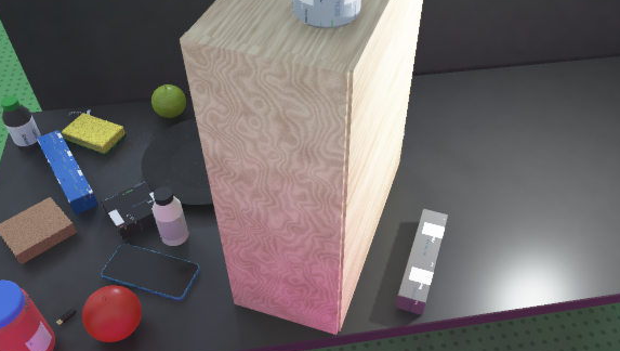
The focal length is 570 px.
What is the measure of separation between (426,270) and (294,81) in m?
0.474

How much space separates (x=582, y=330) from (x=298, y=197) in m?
1.586

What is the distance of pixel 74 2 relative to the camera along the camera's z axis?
1.262m

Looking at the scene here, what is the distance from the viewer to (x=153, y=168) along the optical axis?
110.9 centimetres

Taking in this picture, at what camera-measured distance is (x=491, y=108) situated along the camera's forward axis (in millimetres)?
1243

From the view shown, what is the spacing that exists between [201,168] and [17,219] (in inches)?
12.94

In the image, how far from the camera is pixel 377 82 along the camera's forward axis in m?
0.663

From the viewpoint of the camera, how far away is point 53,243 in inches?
39.15

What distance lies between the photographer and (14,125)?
1.115 meters

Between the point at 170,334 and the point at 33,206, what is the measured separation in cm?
36.6

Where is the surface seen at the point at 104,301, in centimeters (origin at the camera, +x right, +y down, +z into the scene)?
(-29.6, 18.2, 83.1)

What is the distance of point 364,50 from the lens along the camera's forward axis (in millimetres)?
551

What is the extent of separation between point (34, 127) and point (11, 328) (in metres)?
0.505

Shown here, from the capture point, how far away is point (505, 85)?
1302 millimetres

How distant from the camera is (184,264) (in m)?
0.957

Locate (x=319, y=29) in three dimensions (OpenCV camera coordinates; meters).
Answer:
(0.010, -0.145, 0.576)

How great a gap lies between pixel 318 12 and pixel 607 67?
1.056 meters

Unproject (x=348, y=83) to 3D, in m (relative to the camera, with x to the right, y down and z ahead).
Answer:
(0.037, -0.086, 0.538)
